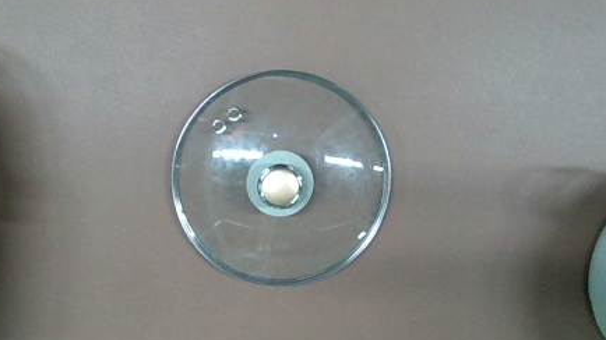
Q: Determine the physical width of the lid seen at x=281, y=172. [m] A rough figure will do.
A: 0.24 metres
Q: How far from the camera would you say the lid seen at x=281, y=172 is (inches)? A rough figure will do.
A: 22 inches
